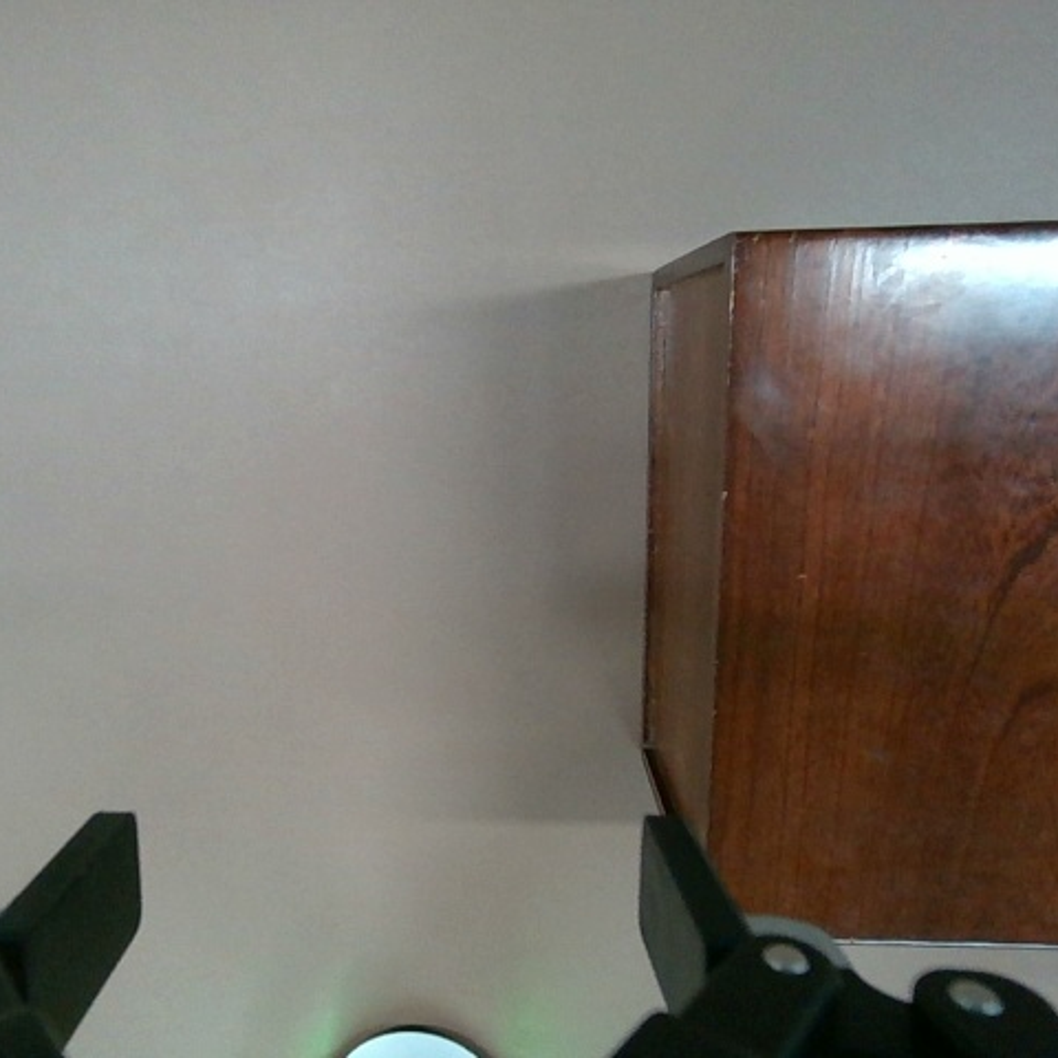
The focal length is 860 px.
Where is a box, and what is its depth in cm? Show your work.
Location: (922, 574)
Endpoints: (892, 230), (892, 935)
Size in the image = 935 − 230 = 705 px
Physical size ≈ 33.8 cm
Depth = focal length × physical size / size in the image = 860 × 33.8 / 705 = 41.2 cm
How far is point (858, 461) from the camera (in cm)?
37.7
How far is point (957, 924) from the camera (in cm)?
42.2
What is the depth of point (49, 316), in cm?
60.5
